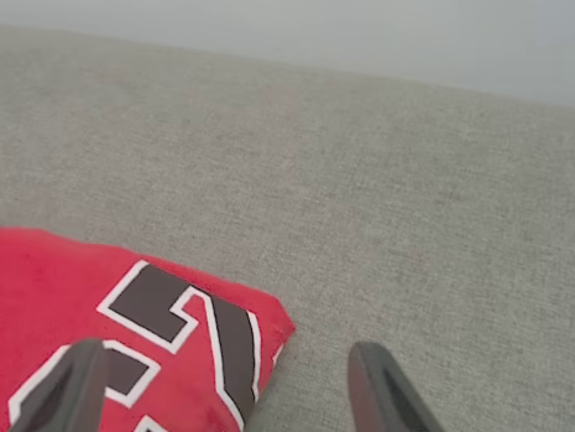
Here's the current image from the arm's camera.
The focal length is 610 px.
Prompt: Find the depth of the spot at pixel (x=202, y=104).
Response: Around 361 mm.

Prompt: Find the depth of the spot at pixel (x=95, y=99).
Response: Around 367 mm.

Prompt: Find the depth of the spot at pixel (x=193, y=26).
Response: Around 600 mm.

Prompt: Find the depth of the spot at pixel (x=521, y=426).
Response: Around 211 mm.

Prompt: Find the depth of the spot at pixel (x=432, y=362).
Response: Around 228 mm.

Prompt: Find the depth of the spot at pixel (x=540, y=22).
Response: Around 500 mm.

